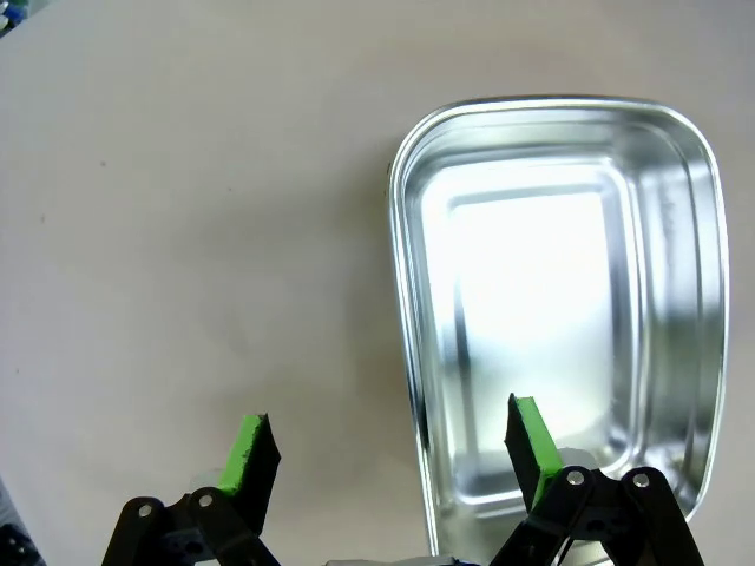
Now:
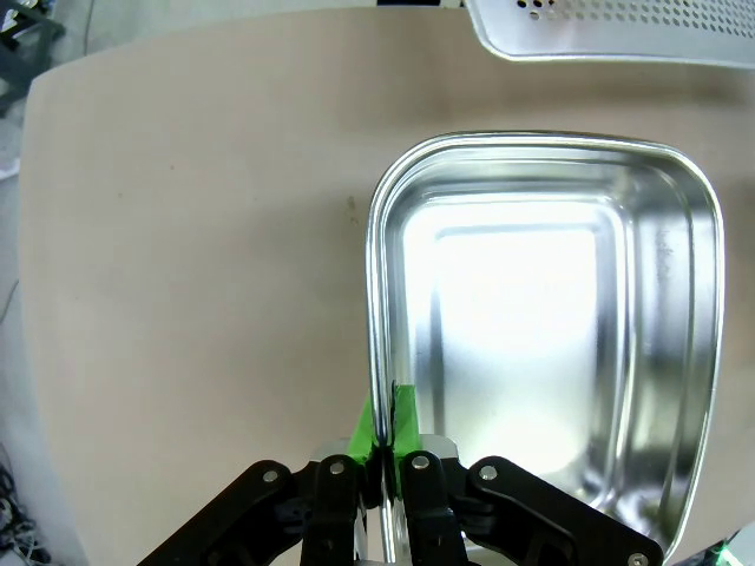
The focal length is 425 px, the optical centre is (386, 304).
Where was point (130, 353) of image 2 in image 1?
[97, 442]
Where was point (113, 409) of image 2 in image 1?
[97, 513]
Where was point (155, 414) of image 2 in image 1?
hidden
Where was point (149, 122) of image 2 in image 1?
[70, 100]
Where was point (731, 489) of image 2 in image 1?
out of view
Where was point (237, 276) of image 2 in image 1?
[226, 317]
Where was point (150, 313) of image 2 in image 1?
[110, 385]
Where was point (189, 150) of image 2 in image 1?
[126, 127]
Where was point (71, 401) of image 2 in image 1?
[47, 501]
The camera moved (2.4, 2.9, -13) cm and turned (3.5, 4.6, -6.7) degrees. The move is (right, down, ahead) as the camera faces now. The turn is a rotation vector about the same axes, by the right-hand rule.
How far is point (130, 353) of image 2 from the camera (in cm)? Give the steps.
Match in image 1: (97, 442)
Lens distortion: too large to triangulate
Depth ≈ 30.5 cm
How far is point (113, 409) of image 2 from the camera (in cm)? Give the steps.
Match in image 1: (97, 513)
Lens distortion: too large to triangulate
Depth ≈ 30.8 cm
